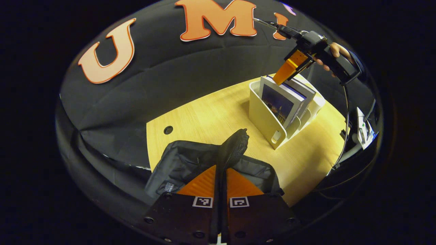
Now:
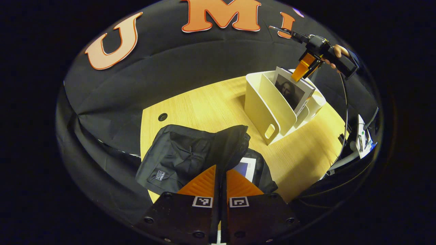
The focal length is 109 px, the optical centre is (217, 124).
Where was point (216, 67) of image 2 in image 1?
[217, 76]
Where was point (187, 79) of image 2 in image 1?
[188, 90]
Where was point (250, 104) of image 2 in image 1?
[255, 111]
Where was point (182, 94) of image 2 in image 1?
[184, 104]
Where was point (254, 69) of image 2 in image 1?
[254, 74]
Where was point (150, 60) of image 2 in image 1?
[150, 72]
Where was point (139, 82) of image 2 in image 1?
[141, 95]
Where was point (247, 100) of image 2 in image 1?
[251, 107]
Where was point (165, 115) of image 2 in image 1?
[170, 127]
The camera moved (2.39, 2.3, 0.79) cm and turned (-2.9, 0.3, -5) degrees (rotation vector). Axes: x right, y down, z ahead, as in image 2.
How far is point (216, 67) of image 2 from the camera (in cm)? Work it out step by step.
Match in image 1: (217, 76)
Lens distortion: too large to triangulate
Estimated depth ≈ 47.3 cm
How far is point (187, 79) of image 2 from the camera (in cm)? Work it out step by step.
Match in image 1: (188, 90)
Lens distortion: too large to triangulate
Estimated depth ≈ 48.3 cm
